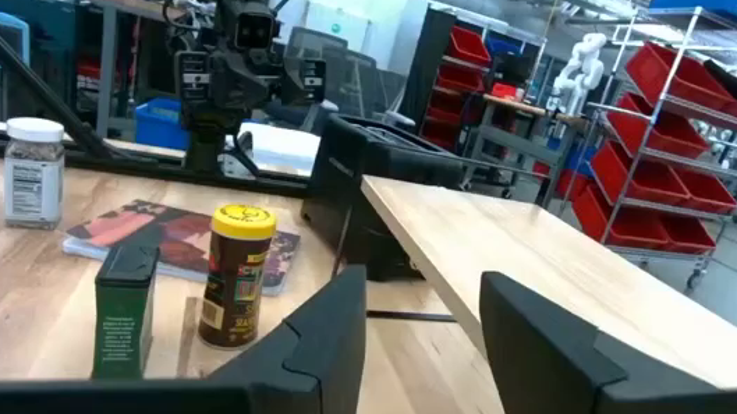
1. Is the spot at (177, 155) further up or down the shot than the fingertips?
Up
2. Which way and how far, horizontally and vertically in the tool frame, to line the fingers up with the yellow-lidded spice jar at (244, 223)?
Left: 11.6 cm, down: 7.1 cm
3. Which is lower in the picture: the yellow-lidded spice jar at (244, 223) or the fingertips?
The fingertips
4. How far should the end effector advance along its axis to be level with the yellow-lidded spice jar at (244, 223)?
~21.4 cm
